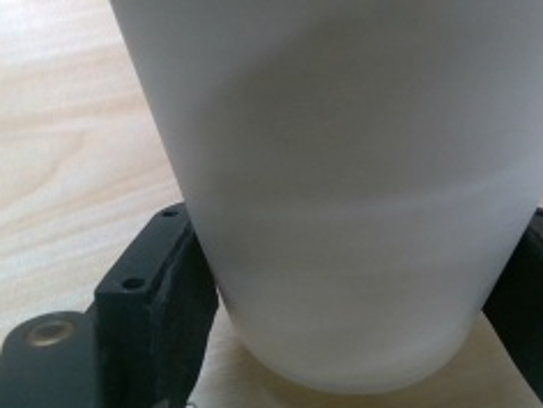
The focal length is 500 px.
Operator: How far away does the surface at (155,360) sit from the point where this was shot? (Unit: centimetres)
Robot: 7 cm
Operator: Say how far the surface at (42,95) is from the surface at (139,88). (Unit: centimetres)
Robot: 3 cm
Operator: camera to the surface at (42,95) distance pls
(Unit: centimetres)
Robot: 17 cm
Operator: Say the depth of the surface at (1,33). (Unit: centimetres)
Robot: 19 cm
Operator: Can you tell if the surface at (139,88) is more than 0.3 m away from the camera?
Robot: no
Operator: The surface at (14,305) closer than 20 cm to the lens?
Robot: yes
